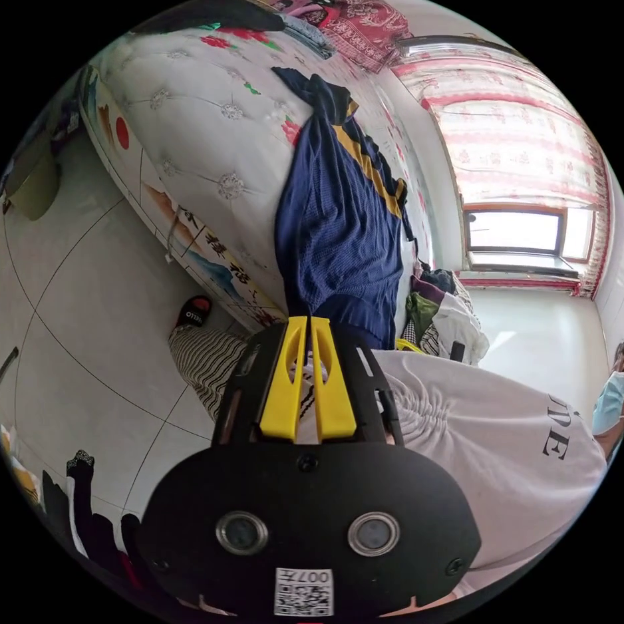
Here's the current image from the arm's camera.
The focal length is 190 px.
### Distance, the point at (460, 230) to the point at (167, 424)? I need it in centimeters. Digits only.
309

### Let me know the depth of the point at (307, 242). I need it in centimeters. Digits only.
27

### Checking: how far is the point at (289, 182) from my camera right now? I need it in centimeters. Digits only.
24

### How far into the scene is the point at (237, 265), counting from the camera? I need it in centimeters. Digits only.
35

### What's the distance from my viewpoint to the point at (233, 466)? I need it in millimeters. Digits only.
42

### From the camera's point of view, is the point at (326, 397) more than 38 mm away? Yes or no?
yes

